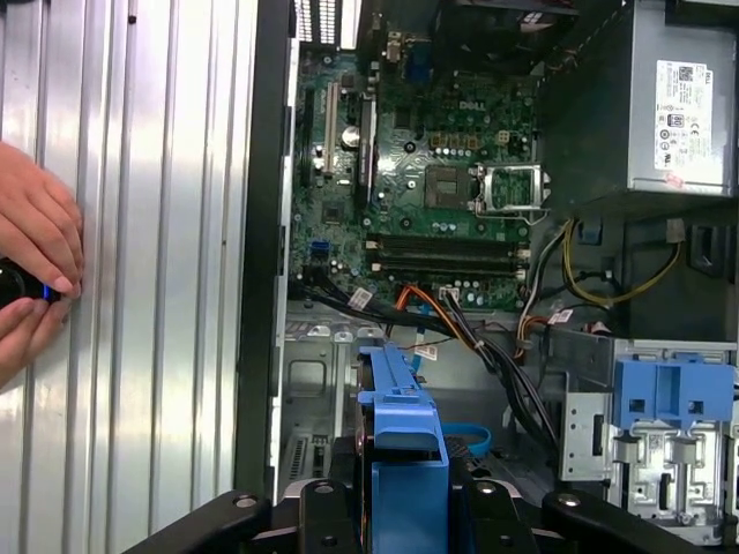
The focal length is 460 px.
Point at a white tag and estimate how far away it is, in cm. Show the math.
Location: (684, 112)
Opposite edges: (681, 185), (685, 63)
Span in the image = sqrt((685 - 681)^2 + (185 - 63)^2) = 122 px
Real span ≈ 8.8 cm
Depth = focal length * real span / span in the image = 460 * 8.8 / 122 = 33.2 cm
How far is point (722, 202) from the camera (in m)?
0.332
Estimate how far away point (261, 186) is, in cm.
28.2
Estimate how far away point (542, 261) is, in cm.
45.6
